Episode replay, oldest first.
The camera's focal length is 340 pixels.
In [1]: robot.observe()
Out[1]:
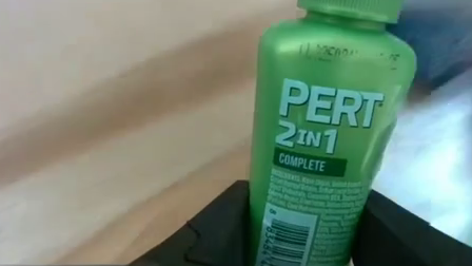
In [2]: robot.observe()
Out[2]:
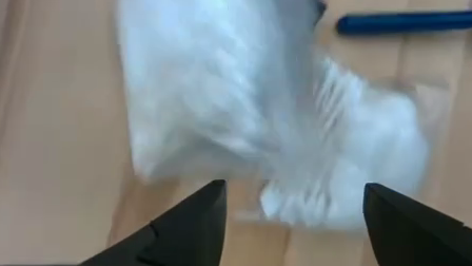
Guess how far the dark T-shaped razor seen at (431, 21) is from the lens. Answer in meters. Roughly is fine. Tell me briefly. Close to 0.18 m.
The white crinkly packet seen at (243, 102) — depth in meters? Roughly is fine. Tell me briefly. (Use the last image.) The camera is 0.15 m from the white crinkly packet seen at (243, 102).
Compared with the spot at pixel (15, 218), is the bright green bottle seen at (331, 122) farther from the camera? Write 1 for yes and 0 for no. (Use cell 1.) 0
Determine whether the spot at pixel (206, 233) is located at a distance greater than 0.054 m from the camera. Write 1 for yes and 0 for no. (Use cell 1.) 1
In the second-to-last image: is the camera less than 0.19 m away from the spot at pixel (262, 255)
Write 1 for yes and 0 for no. 1
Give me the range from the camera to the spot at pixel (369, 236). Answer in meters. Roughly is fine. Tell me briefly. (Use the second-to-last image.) 0.08 m from the camera.
